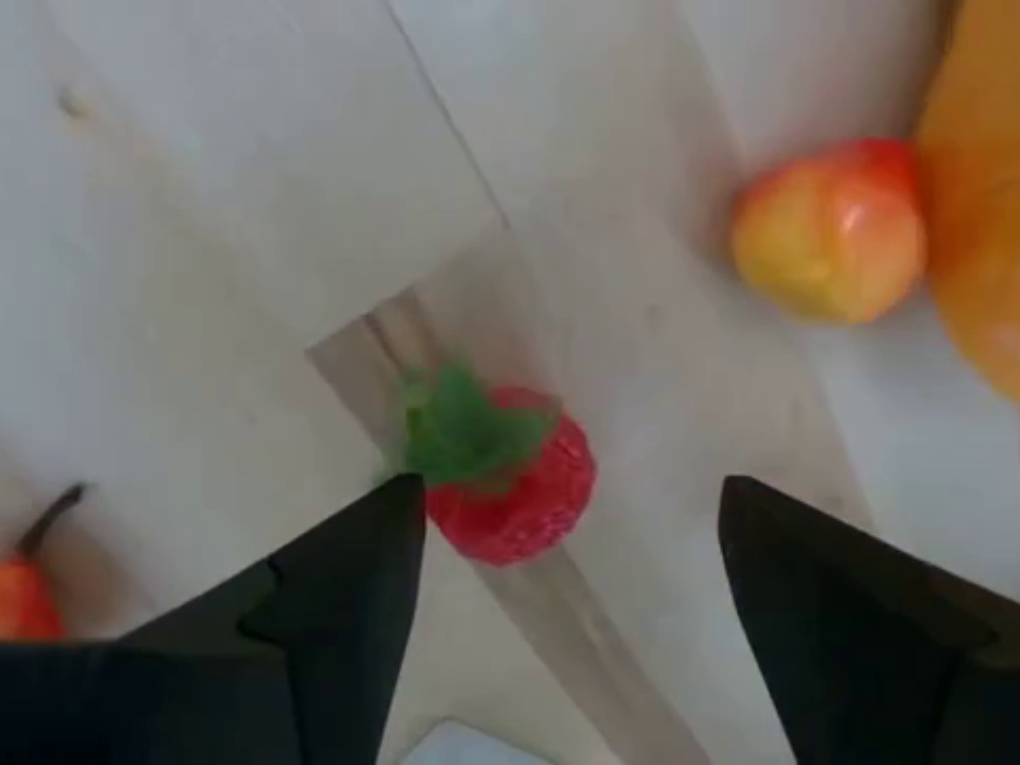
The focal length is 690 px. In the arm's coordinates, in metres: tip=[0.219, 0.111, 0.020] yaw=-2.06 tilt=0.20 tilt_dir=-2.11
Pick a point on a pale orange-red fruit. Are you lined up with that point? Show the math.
Pale orange-red fruit: pixel (827, 236)
Going straight down, the gripper lands at: (562, 478)
Gap right in the picture ≈ 0.044 m
Gap up in the picture ≈ 0.039 m
Picture right, in the arm's axes = (cos(yaw), sin(yaw)) = (cos(-2.06), sin(-2.06)) = (-0.470, -0.883)
Picture up, in the arm's axes = (-sin(yaw), cos(yaw)) = (0.883, -0.470)
Move = gap right × picture right + gap up × picture up = 0.044 × (-0.470, -0.883) + 0.039 × (0.883, -0.470) = (0.014, -0.057) m
New position = tip + move = (0.219, 0.111) + (0.014, -0.057) = (0.233, 0.054) m
Distance to move = √(0.014² + (-0.057)²) = 0.059 m
Lined up (within 0.02 m)? 0.059 ≥ 0.02, so no
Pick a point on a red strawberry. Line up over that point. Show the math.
Red strawberry: pixel (500, 455)
Going straight down, the gripper lands at: (562, 478)
Gap right in the picture ≈ -0.010 m
Gap up in the picture ≈ 0.004 m
Picture right, in the arm's axes = (cos(yaw), sin(yaw)) = (cos(-2.06), sin(-2.06)) = (-0.470, -0.883)
Picture up, in the arm's axes = (-sin(yaw), cos(yaw)) = (0.883, -0.470)
Move = gap right × picture right + gap up × picture up = -0.010 × (-0.470, -0.883) + 0.004 × (0.883, -0.470) = (0.008, 0.007) m
New position = tip + move = (0.219, 0.111) + (0.008, 0.007) = (0.227, 0.118) m
Distance to move = √(0.008² + 0.007²) = 0.011 m
Lined up already (within 0.02 m)? 0.011 < 0.02, so yes
